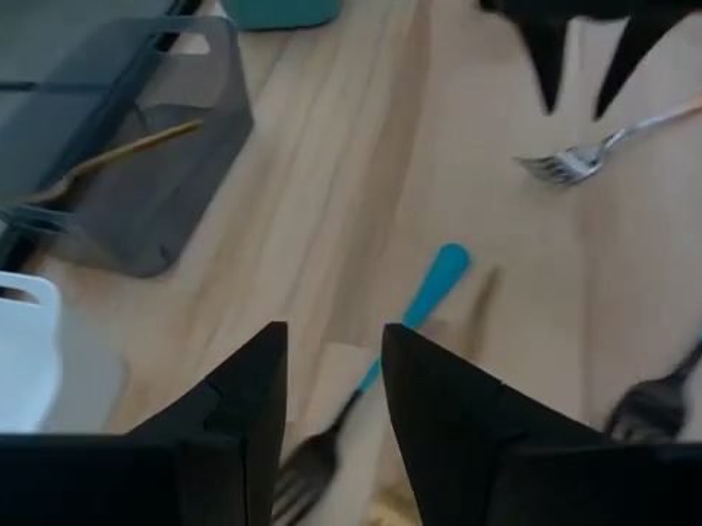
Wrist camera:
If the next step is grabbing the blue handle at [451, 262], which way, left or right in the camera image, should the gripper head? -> right
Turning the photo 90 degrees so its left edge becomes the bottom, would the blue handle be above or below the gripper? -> above
